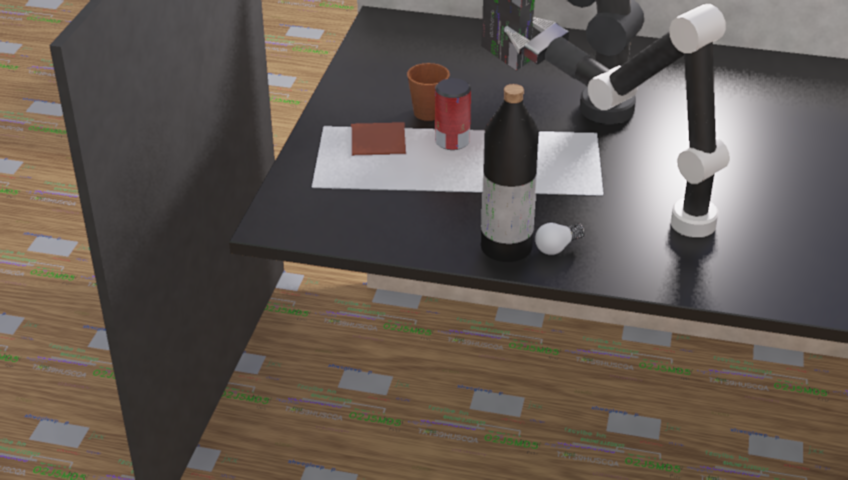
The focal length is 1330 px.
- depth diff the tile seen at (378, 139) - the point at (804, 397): -2 feet
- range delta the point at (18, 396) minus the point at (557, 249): 3 feet
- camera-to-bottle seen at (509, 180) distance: 7 feet
